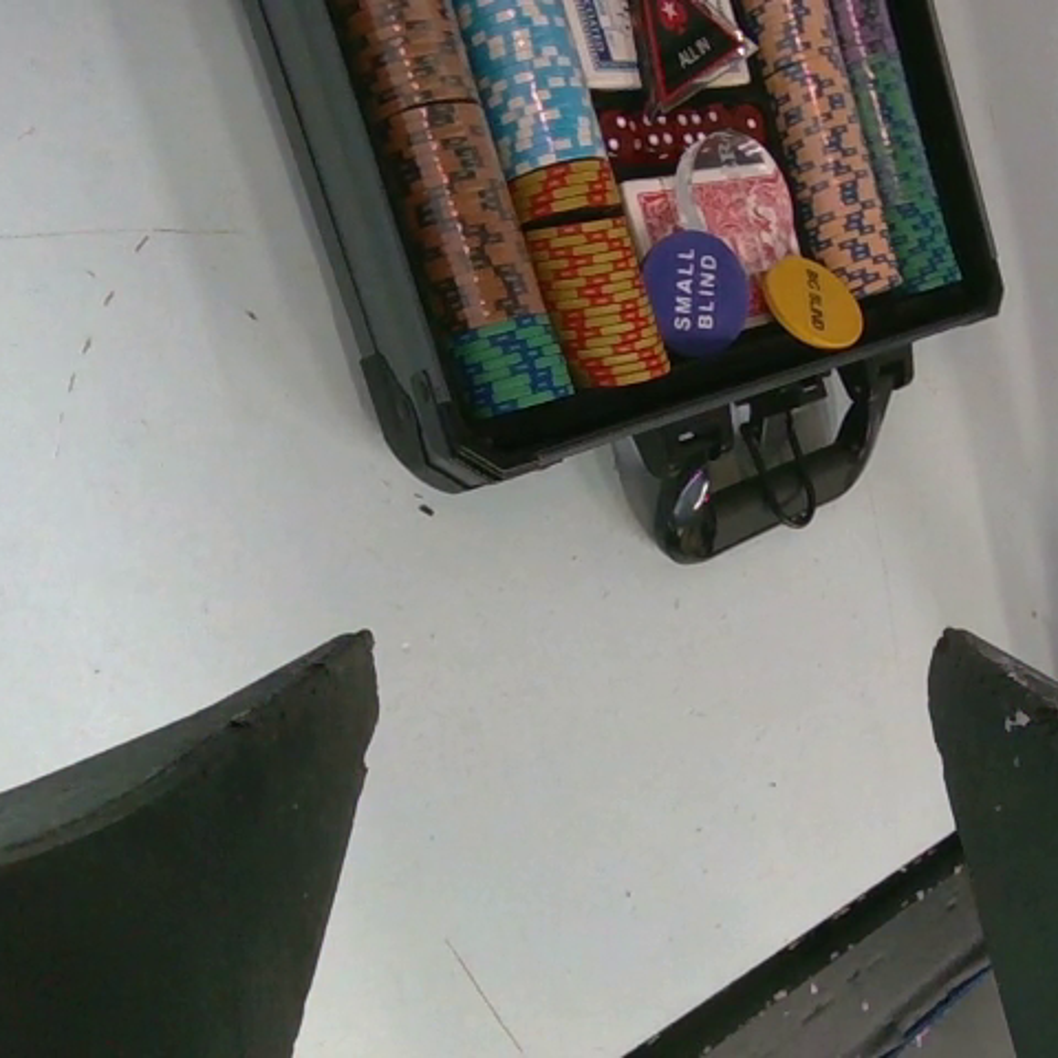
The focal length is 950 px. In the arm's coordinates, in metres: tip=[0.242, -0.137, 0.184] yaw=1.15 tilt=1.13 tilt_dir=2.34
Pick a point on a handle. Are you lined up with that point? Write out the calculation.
Handle: pixel (708, 519)
Going straight down, the gripper lands at: (291, 651)
Error right in the picture ≈ 0.151 m
Error up in the picture ≈ 0.052 m
Picture right, in the arm's axes = (cos(yaw), sin(yaw)) = (cos(1.15), sin(1.15)) = (0.408, 0.913)
Picture up, in the arm's axes = (-sin(yaw), cos(yaw)) = (-0.913, 0.408)
Move = error right × picture right + error up × picture up = 0.151 × (0.408, 0.913) + 0.052 × (-0.913, 0.408) = (0.014, 0.159) m
Goal = tip + move = (0.242, -0.137) + (0.014, 0.159) = (0.256, 0.022) m
Length of the move = √(0.014² + 0.159²) = 0.160 m
Lined up (within 0.02 m)? 0.160 ≥ 0.02, so no
